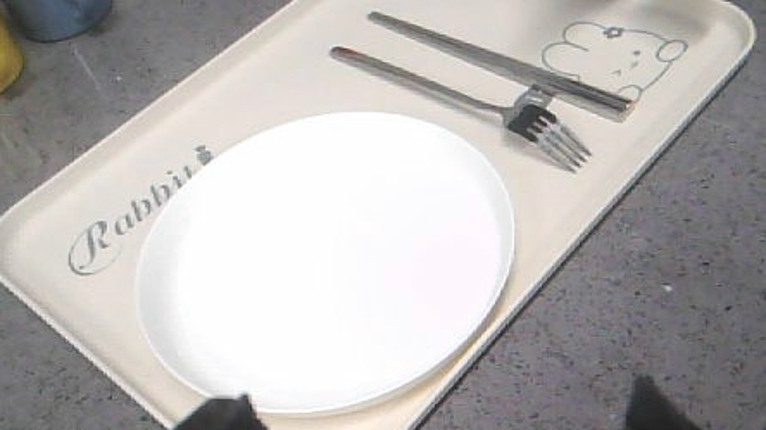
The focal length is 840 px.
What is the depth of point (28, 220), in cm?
46.6
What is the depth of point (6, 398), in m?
0.401
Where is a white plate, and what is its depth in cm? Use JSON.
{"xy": [333, 256], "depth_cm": 42.0}
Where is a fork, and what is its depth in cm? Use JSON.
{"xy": [527, 118], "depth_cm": 44.6}
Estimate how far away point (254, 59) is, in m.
0.534
